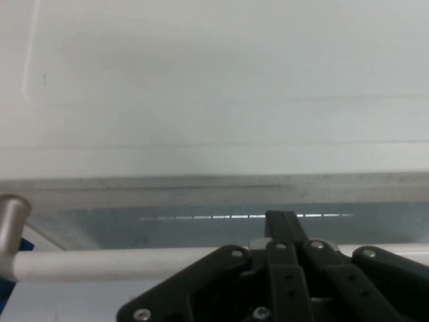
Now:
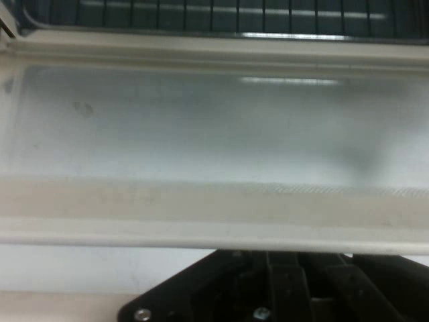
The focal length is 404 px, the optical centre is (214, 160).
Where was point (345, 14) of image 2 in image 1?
[327, 215]
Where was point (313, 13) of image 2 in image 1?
[303, 215]
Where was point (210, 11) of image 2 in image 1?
[230, 217]
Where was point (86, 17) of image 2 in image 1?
[140, 229]
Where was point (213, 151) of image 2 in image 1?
out of view
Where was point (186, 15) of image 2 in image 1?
[212, 222]
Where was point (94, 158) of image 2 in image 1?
out of view
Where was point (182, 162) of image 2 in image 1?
out of view
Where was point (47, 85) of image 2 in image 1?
[113, 284]
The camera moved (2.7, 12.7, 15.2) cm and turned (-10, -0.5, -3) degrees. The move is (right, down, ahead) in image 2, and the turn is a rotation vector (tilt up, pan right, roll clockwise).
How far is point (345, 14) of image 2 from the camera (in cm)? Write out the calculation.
Same point in image 1: (327, 215)
Lens distortion: small
Corrected for the turn = (327, 215) rotated by (10, 0.5, 3) degrees = (329, 150)
Parallax in y = 150 - 14 = 136 px
Pixels from centre = 150 - 160 = -10 px
Depth = (focal length * move down - pixels from centre * move ahead) / parallax = (404 * 12.7 - (-10) * 15.2) / 136 = (5130.8 - (-152)) / 136 = 5282.8 / 136 = 38.8 cm
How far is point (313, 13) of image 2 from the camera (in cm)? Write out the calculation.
Same point in image 1: (303, 215)
Lens distortion: small
Corrected for the turn = (303, 215) rotated by (10, 0.5, 3) degrees = (305, 149)
Parallax in y = 149 - 13 = 136 px
Pixels from centre = 149 - 160 = -11 px
Depth = (focal length * move down - pixels from centre * move ahead) / parallax = (404 * 12.7 - (-11) * 15.2) / 136 = (5130.8 - (-167.2)) / 136 = 5298 / 136 = 39.0 cm
